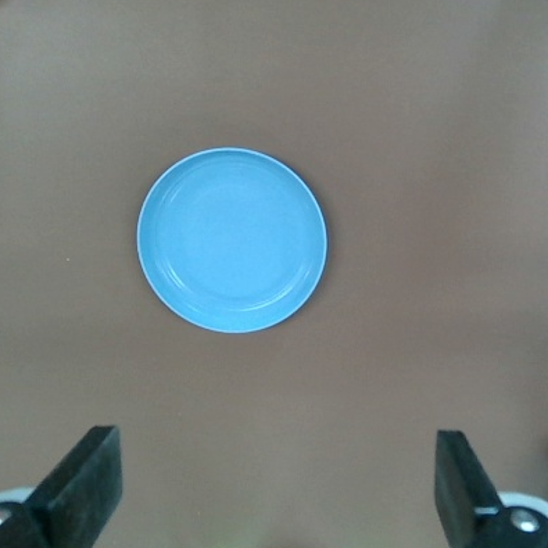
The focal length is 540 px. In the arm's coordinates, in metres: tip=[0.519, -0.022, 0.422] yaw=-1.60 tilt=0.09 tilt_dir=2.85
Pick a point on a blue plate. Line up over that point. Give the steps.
Blue plate: pixel (233, 232)
Where the gripper would land: (313, 224)
Gap right in the image ~ -0.087 m
Gap up in the image ~ -0.010 m
Image right, in the arm's axes = (cos(yaw), sin(yaw)) = (cos(-1.60), sin(-1.60)) = (-0.029, -1.000)
Image up, in the arm's axes = (-sin(yaw), cos(yaw)) = (1.000, -0.029)
Move = gap right * image right + gap up * image up = -0.087 * (-0.029, -1.000) + (-0.010) * (1.000, -0.029) = (-0.007, 0.087) m
New position = tip + move = (0.519, -0.022) + (-0.007, 0.087) = (0.512, 0.065) m
Distance to move = sqrt((-0.007)**2 + 0.087**2) = 0.087 m
Lined up already (within 0.02 m)? 0.087 >= 0.02, so no
